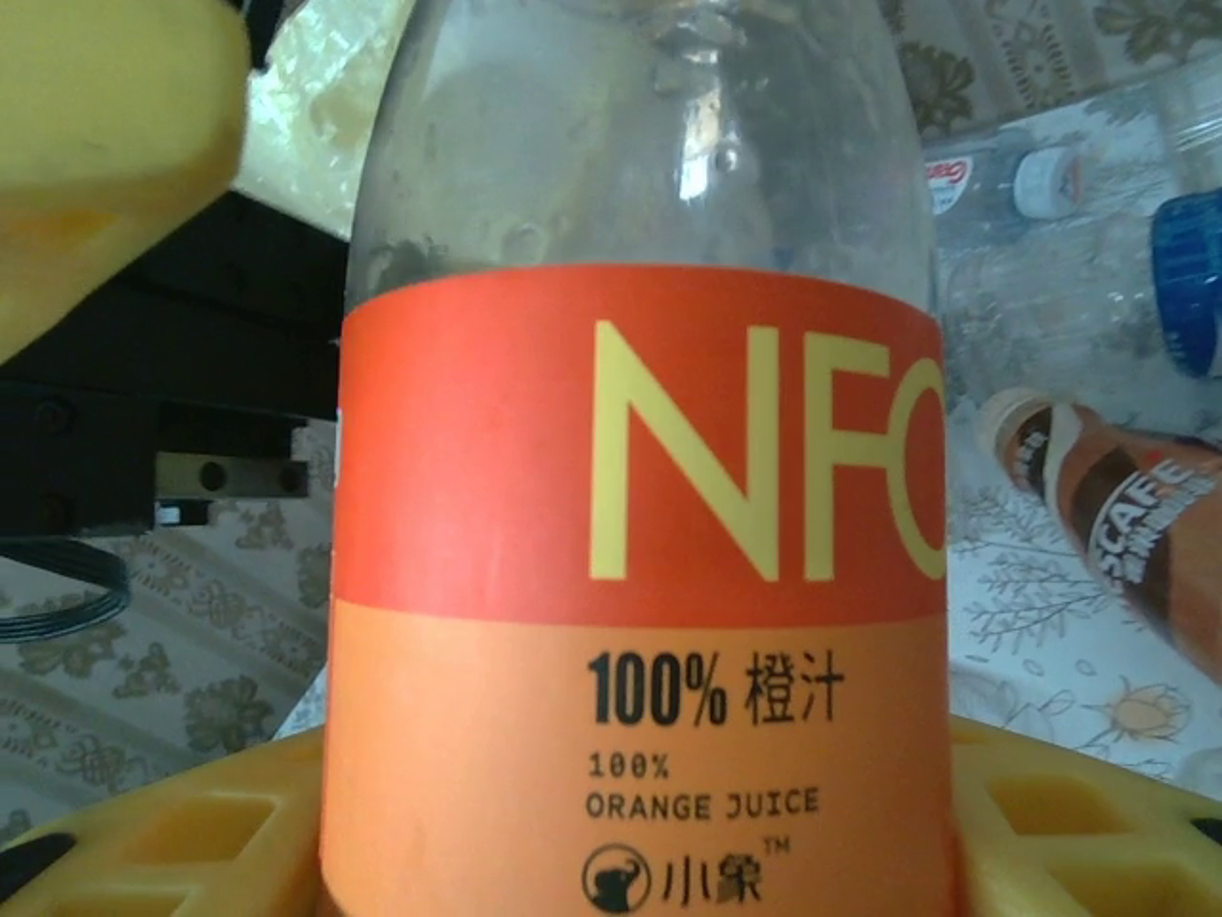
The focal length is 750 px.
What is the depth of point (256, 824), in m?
0.066
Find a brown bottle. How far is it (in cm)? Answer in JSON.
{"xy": [1135, 497], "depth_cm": 20.6}
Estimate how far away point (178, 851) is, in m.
0.062
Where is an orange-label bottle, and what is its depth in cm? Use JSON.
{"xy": [638, 625], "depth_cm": 4.8}
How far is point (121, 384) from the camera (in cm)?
12.6
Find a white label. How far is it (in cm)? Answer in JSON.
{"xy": [948, 176], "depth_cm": 37.5}
